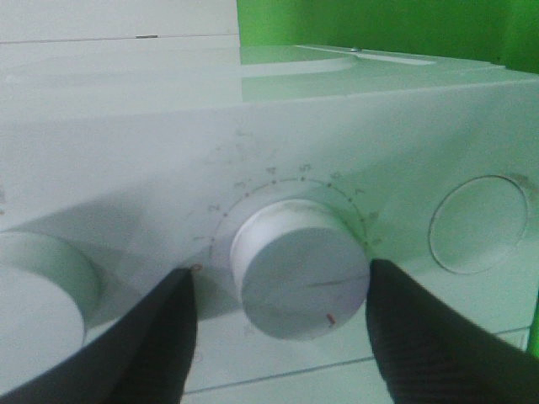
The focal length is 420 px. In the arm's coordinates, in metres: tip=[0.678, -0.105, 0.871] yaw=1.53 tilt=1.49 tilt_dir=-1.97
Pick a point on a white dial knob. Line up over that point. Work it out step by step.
White dial knob: at (299, 269)
Spot straight below the gripper: (271, 295)
Offset right in the picture ≈ 0.011 m
Offset up in the picture ≈ 0.009 m
Picture right, in the arm's axes = (cos(yaw), sin(yaw)) = (cos(1.53), sin(1.53)) = (0.041, 0.999)
Picture up, in the arm's axes = (-sin(yaw), cos(yaw)) = (-0.999, 0.041)
Move = offset right * picture right + offset up * picture up = 0.011 * (0.041, 0.999) + 0.009 * (-0.999, 0.041) = (-0.009, 0.011) m
New position = tip + move = (0.678, -0.105) + (-0.009, 0.011) = (0.669, -0.094) m
Length of the move = sqrt((-0.009)^2 + 0.011^2) = 0.014 m
Lined up before moving (within 0.02 m)? 0.014 < 0.02, so yes
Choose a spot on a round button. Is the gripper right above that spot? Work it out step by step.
Round button: at (477, 222)
Spot straight below the gripper: (271, 295)
Offset right in the picture ≈ -0.005 m, after correcting for the viewing angle (in raw pixels, the point is right of the landing spot)
Offset up in the picture ≈ 0.020 m
Picture right, in the arm's axes = (cos(yaw), sin(yaw)) = (cos(1.53), sin(1.53)) = (0.041, 0.999)
Picture up, in the arm's axes = (-sin(yaw), cos(yaw)) = (-0.999, 0.041)
Move = offset right * picture right + offset up * picture up = -0.005 * (0.041, 0.999) + 0.020 * (-0.999, 0.041) = (-0.020, -0.004) m
New position = tip + move = (0.678, -0.105) + (-0.020, -0.004) = (0.658, -0.109) m
Length of the move = sqrt((-0.020)^2 + (-0.004)^2) = 0.02040 m
Lined up (within 0.02 m)? 0.02040 >= 0.02, so no
